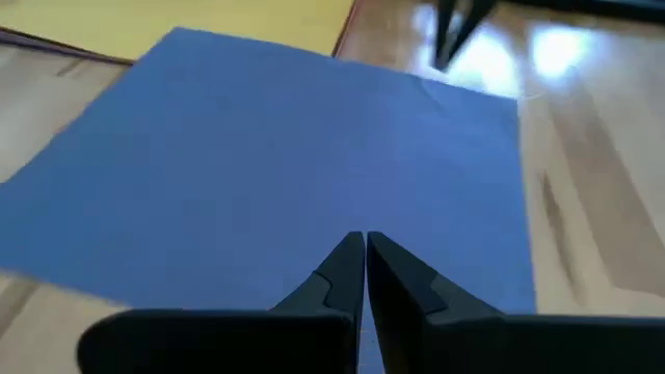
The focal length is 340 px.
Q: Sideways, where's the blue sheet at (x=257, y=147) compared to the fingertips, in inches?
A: left 2.5 in
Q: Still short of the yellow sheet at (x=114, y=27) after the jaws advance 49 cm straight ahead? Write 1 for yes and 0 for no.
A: 0
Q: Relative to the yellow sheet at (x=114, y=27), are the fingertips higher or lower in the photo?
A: lower
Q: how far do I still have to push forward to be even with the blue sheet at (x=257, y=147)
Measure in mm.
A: approximately 127 mm
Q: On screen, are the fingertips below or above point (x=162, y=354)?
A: above
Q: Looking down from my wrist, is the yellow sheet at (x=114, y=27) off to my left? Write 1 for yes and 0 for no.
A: 1
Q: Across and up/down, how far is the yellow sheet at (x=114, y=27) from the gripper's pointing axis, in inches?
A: left 8.3 in / up 3.6 in
